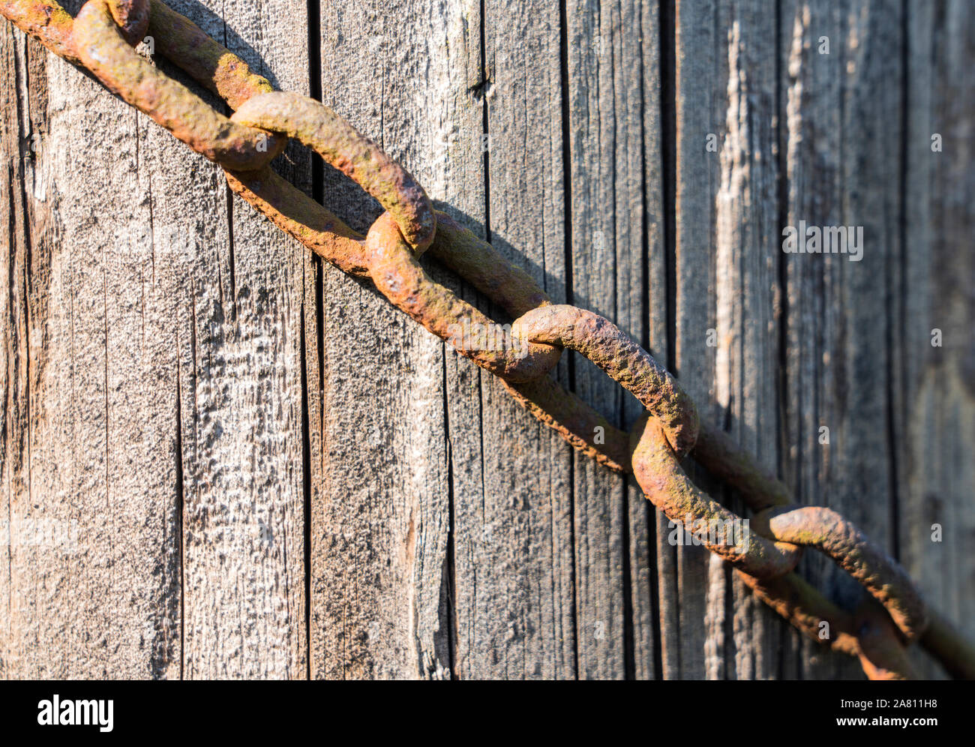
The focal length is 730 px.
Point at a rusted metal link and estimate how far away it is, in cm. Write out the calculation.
Location: (346, 157)
Edges: (260, 94), (436, 223)
Size in the image = sqrt((436 - 260)^2 + (223 - 94)^2) = 218 px
Real size: about 4.2 cm
Distance = focal length * real size / size in the image = 730 * 4.2 / 218 = 14.1 cm
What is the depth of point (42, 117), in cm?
15.7
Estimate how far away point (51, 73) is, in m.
0.16
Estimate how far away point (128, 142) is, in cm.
15.6
